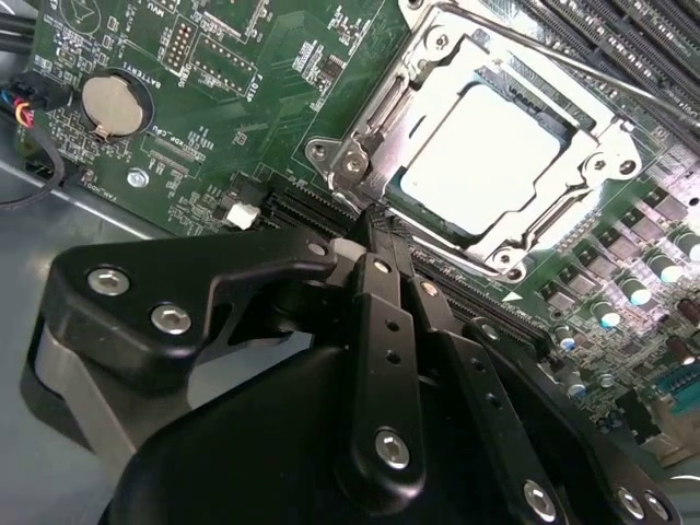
### Find the distance between the cpu cover located at (546, 218) and the camera. (Unit: centimeters) Roughly is fine. Answer in a sentence.
The estimated depth of the cpu cover located at (546, 218) from the camera is 16 cm.

### Find the distance between the surface at (313, 59) and the camera. (Unit: centimeters) Roughly is fine. Answer in a sentence.
The estimated depth of the surface at (313, 59) from the camera is 14 cm.

### Find the distance between the surface at (649, 275) and the camera. (Unit: centimeters) Roughly is fine. Answer in a sentence.
The estimated depth of the surface at (649, 275) from the camera is 18 cm.

### Find the distance between the surface at (92, 32) and the camera. (Unit: centimeters) Roughly is fine. Answer in a sentence.
The estimated depth of the surface at (92, 32) from the camera is 14 cm.

### Find the distance between the surface at (35, 43) and the camera. (Unit: centimeters) Roughly is fine. Answer in a sentence.
The estimated depth of the surface at (35, 43) from the camera is 14 cm.

### Find the distance between the surface at (251, 207) and the camera. (Unit: centimeters) Roughly is fine. Answer in a sentence.
The estimated depth of the surface at (251, 207) from the camera is 15 cm.

### Q: distance between the surface at (251, 207) and the cpu cover located at (546, 218), in centimeters? Roughly is fine. Answer in a sentence.
Between the surface at (251, 207) and the cpu cover located at (546, 218), the distance is 11 cm.

